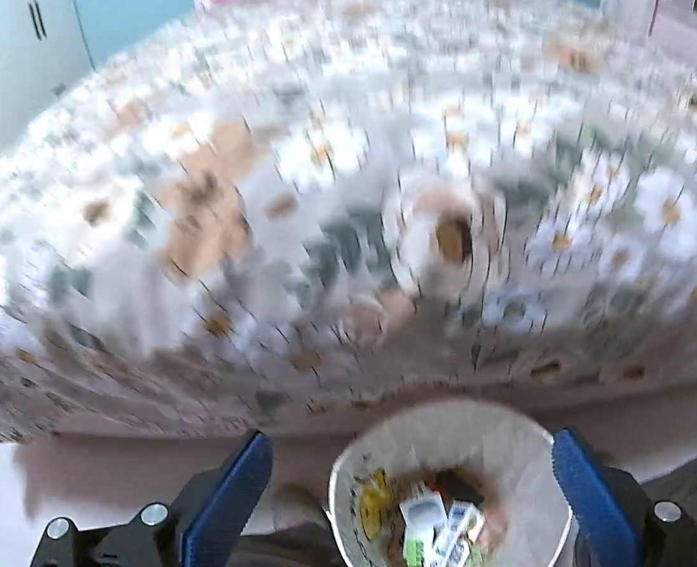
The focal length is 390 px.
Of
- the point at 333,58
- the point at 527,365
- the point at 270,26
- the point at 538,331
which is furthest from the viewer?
the point at 270,26

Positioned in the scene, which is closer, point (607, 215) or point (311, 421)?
point (607, 215)

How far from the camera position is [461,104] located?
298mm

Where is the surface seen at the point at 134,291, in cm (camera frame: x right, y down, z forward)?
(-15.4, 0.1, 24.7)

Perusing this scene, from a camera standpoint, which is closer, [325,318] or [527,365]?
[325,318]

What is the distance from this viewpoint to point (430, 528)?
485 mm

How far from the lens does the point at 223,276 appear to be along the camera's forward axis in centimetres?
24.1

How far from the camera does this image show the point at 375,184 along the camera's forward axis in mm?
243

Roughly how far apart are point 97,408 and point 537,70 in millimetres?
613

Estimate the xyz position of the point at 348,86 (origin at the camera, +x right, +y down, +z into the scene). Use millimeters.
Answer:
(-7, -200, 357)

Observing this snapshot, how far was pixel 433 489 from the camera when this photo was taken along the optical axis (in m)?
0.528

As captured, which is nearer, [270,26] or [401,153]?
[401,153]

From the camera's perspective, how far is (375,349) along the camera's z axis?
0.264 meters

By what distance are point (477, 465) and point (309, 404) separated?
0.967ft

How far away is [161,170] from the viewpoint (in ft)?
0.976

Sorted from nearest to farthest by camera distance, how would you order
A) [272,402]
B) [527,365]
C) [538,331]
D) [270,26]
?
[538,331] < [527,365] < [272,402] < [270,26]

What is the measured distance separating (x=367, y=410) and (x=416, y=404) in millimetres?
60

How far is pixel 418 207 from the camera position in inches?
9.29

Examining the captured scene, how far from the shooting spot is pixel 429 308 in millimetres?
247

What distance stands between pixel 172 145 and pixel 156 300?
0.166 m

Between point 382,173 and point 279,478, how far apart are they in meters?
0.583

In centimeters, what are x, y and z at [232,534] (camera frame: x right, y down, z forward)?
(-3.2, 6.0, 7.9)

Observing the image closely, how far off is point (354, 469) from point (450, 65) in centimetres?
47.1
